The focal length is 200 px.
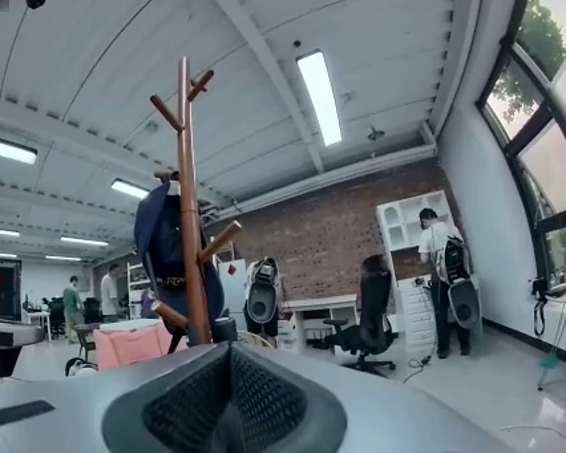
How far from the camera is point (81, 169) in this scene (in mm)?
1890

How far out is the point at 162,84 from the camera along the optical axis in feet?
4.676

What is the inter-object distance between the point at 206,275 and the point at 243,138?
2.486 m

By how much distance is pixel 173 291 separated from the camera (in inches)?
12.18

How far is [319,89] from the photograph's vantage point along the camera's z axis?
5.295 ft

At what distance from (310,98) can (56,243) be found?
6557 millimetres

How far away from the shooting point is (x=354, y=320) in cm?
243.5

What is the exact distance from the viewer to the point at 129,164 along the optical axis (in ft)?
6.442

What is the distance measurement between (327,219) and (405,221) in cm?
118.2

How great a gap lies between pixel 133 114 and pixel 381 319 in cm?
311.2

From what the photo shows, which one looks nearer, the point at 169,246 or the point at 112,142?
the point at 169,246

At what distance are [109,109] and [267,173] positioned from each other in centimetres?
244.5

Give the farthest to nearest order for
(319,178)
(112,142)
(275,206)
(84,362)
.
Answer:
(275,206) → (319,178) → (112,142) → (84,362)

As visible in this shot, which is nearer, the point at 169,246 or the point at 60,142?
the point at 169,246

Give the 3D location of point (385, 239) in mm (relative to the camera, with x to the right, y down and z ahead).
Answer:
(1478, 167, 2846)

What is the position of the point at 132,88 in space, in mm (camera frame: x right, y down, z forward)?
(-1270, -1322, 1317)

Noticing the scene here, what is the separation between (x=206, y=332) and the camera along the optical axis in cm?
27.2

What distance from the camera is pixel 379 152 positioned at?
10.696ft

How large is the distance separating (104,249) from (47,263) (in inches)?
77.00

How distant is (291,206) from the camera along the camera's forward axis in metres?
3.647

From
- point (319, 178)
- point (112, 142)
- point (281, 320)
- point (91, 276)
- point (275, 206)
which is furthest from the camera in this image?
point (91, 276)

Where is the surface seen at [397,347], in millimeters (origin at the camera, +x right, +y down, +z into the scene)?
(1566, 1494, 2276)

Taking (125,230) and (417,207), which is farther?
(125,230)
